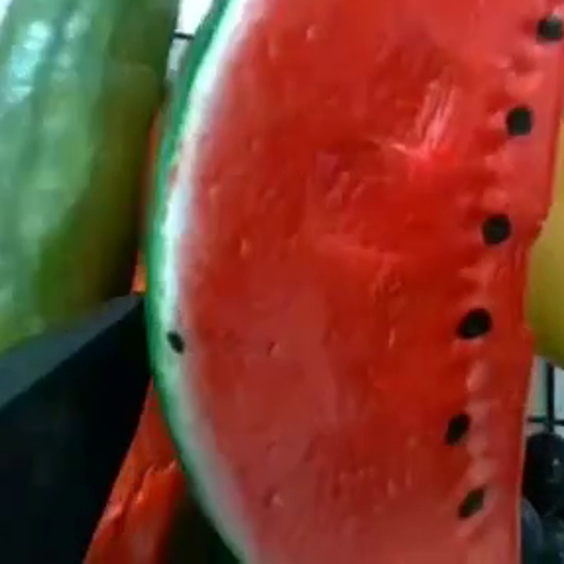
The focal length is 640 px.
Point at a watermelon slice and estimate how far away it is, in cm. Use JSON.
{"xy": [356, 152], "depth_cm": 8.2}
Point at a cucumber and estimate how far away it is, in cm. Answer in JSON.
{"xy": [34, 240], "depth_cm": 12.5}
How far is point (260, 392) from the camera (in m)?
0.084
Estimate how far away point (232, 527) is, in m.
0.088
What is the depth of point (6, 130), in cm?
13.2
